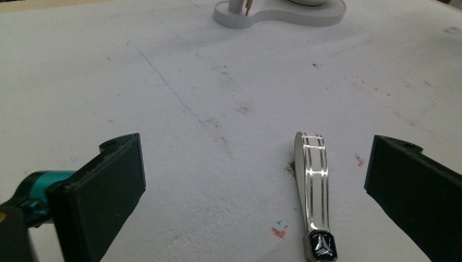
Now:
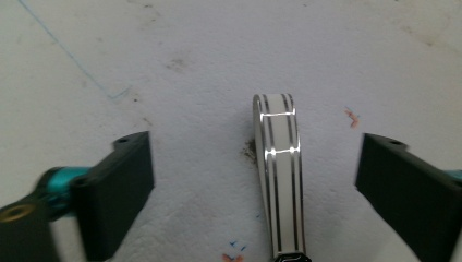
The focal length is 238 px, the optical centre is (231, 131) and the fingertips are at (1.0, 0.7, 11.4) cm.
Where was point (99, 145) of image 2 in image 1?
[192, 148]
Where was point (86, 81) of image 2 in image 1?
[185, 110]
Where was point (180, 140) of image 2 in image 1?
[245, 154]
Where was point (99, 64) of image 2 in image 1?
[193, 102]
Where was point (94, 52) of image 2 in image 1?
[190, 94]
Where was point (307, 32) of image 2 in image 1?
[329, 104]
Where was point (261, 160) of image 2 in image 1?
[301, 174]
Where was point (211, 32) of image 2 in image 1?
[266, 94]
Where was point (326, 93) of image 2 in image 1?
[342, 143]
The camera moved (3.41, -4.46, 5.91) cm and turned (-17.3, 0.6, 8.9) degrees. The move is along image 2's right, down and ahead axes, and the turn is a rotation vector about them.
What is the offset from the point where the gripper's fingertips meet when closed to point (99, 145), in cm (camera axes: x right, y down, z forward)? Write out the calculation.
Match in image 1: (192, 148)
Lens distortion: small
Without the rotation = (192, 148) rotated by (17.3, -0.6, -8.9) degrees = (186, 82)
Disparity in x = 186 - 99 = 87 px
Pixels from centre = 186 - 231 = -45 px
Depth = (focal length * move right - pixels from centre * move ahead) / disparity = (238 * 3.41 - (-45) * 5.91) / 87 = (811.58 - (-265.95)) / 87 = 1077.53 / 87 = 12.4 cm
Right of the camera = (x - centre x) * depth / focal length = (99 - 231) * 12.4 / 238 = -6.9 cm
Down from the camera = (y - centre y) * depth / focal length = (145 - 131) * 12.4 / 238 = 0.7 cm
Offset = (right, down, depth) - fingertips = (-6.9, 0.7, 12.4) - (1.0, 0.7, 11.4) = (-7.9, 0.0, 1.0) cm
Between the fingers? no
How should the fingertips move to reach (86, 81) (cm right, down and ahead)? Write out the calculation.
Match in image 1: (185, 110)
Lens distortion: small
Without the rotation = (185, 110) rotated by (17.3, -0.6, -8.9) degrees = (170, 42)
Disparity in x = 170 - 86 = 84 px
Pixels from centre = 170 - 231 = -61 px
Depth = (focal length * move right - pixels from centre * move ahead) / disparity = (238 * 3.41 - (-61) * 5.91) / 84 = (811.58 - (-360.51)) / 84 = 1172.09 / 84 = 14.0 cm
Right of the camera = (x - centre x) * depth / focal length = (86 - 231) * 14.0 / 238 = -8.5 cm
Down from the camera = (y - centre y) * depth / focal length = (81 - 131) * 14.0 / 238 = -2.9 cm
Offset = (right, down, depth) - fingertips = (-8.5, -2.9, 14.0) - (1.0, 0.7, 11.4) = (-9.5, -3.6, 2.6) cm
Between the fingers? no
